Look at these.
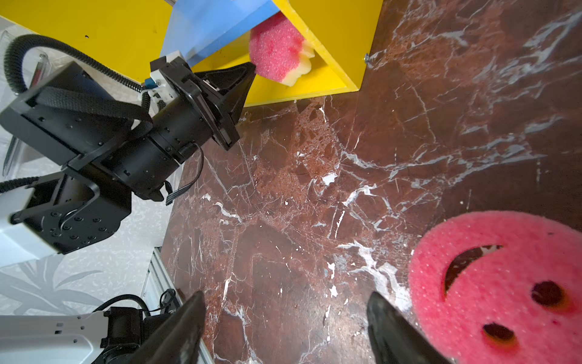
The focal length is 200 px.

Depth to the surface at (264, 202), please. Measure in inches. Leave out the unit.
13.6
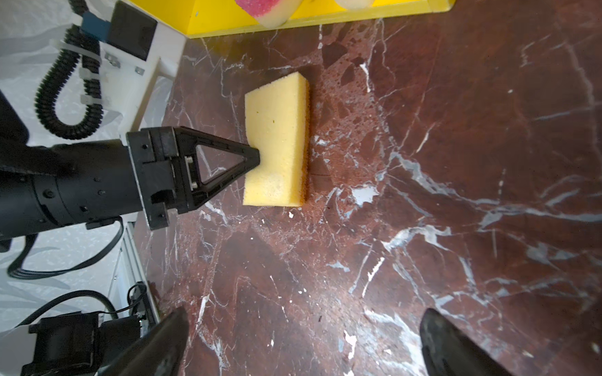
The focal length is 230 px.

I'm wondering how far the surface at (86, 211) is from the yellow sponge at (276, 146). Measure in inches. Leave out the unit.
5.9
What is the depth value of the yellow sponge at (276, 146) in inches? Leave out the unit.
8.6
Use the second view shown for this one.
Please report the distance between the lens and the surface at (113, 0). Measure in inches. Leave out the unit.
18.6
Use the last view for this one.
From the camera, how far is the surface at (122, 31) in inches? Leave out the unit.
6.1
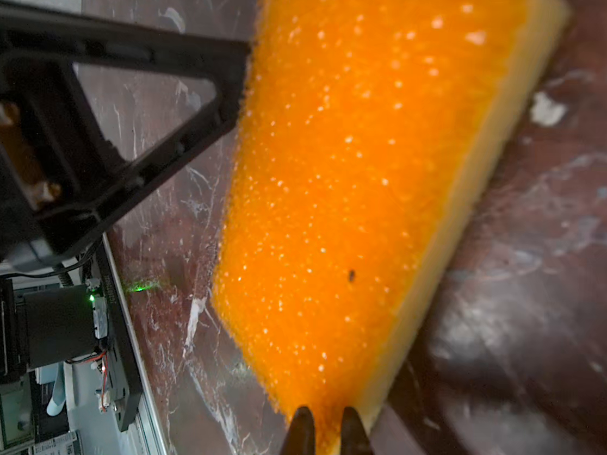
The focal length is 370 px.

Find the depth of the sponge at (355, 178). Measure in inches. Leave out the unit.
3.0
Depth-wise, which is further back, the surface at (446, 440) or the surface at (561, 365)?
surface at (446, 440)
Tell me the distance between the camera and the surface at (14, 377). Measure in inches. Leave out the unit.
12.1
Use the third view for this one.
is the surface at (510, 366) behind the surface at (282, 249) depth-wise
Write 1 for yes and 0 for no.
0
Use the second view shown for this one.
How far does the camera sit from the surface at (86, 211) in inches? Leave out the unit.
6.5
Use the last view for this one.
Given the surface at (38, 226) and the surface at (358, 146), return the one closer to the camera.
surface at (358, 146)
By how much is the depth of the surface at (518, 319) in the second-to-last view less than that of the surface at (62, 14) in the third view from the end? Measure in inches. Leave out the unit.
11.4
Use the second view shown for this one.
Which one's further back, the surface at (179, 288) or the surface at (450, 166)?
surface at (179, 288)
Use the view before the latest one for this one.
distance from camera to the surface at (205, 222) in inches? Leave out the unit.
13.5
